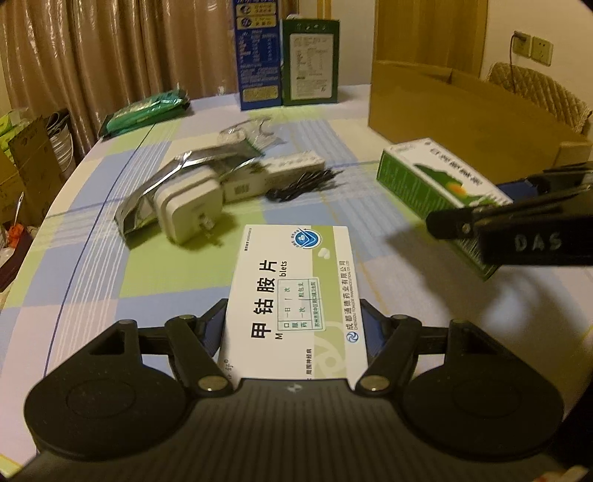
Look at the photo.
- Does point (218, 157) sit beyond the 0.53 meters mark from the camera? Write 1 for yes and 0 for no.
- 0
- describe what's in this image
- A black gripper holds a white and green medicine box over a table with a checkered cloth, with other boxes, packets and a cable around it.
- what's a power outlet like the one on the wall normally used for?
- It's used to plug in electrical devices and supply them with power.
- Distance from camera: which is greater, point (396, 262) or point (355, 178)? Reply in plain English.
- point (355, 178)
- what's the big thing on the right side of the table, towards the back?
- It's a brown cardboard box.
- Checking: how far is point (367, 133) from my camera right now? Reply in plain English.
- 0.432 meters from the camera.
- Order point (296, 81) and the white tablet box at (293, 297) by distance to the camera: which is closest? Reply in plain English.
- It looks like the white tablet box at (293, 297) is nearer.
